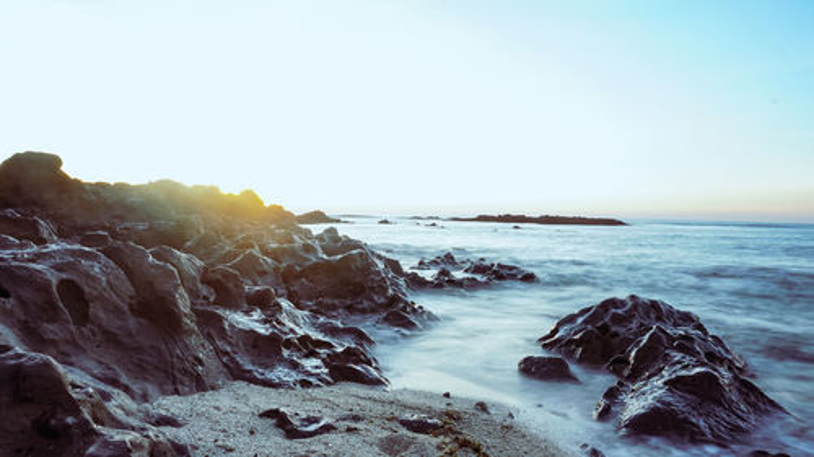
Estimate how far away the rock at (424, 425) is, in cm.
393.5
